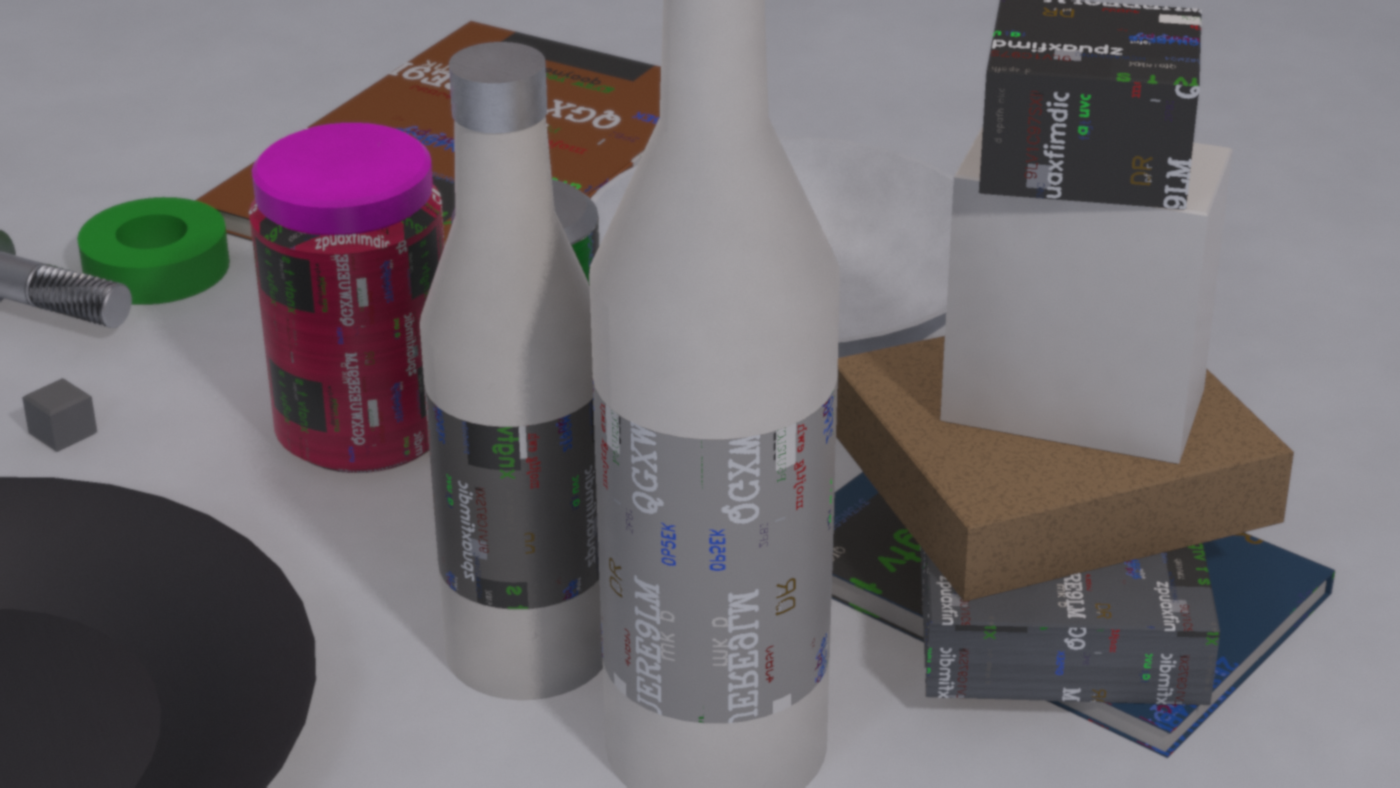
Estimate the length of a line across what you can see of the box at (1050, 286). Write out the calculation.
Actual size ≈ 9.1 cm
Edges: (948, 274), (1213, 306)
Apparent size = √((1213 − 948)² + (306 − 274)²) = 267 px
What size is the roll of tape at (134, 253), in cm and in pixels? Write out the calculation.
Actual size ≈ 6.4 cm
Edges: (81, 261), (226, 240)
Apparent size = √((226 − 81)² + (261 − 240)²) = 147 px
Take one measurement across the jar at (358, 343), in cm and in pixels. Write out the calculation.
Actual size ≈ 13.7 cm
Edges: (337, 124), (371, 471)
Apparent size = √((371 − 337)² + (471 − 124)²) = 349 px
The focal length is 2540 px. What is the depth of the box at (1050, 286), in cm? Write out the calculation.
Distance from the camera = focal length × actual size / apparent size = 2540 × 9.1 / 267 = 86.6 cm
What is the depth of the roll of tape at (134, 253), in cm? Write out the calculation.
Distance from the camera = focal length × actual size / apparent size = 2540 × 6.4 / 147 = 110.6 cm
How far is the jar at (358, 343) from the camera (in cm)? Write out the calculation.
Distance from the camera = focal length × actual size / apparent size = 2540 × 13.7 / 349 = 99.7 cm
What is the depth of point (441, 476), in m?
0.85
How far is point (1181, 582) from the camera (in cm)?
87.0
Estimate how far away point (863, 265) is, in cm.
113.3
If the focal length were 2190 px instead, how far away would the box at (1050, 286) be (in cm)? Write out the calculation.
Distance from the camera = focal length × actual size / apparent size = 2190 × 9.1 / 267 = 74.6 cm
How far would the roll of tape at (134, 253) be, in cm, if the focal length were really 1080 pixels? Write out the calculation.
Distance from the camera = focal length × actual size / apparent size = 1080 × 6.4 / 147 = 47.0 cm
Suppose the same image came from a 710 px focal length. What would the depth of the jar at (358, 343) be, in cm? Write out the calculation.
Distance from the camera = focal length × actual size / apparent size = 710 × 13.7 / 349 = 27.9 cm
